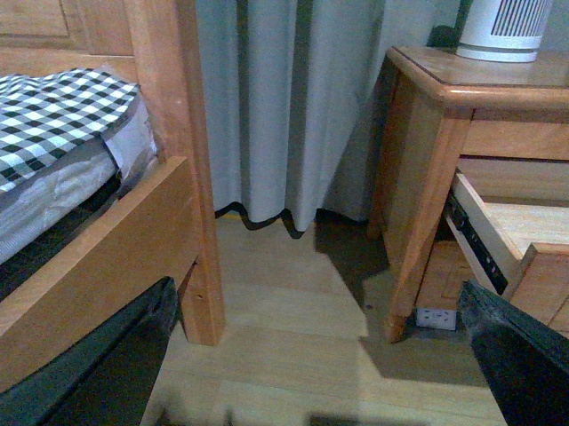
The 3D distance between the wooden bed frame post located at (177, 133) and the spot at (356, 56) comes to 0.513 m.
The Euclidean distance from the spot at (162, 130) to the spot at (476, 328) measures 0.435 m.
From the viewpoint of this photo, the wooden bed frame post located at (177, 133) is 0.451 m away.
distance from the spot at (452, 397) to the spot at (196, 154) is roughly 0.580 m
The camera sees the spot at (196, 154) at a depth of 0.479 m.
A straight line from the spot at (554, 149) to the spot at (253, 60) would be 0.577 m long.
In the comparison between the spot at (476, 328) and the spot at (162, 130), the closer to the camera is the spot at (476, 328).
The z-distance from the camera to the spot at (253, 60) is 0.766 m.
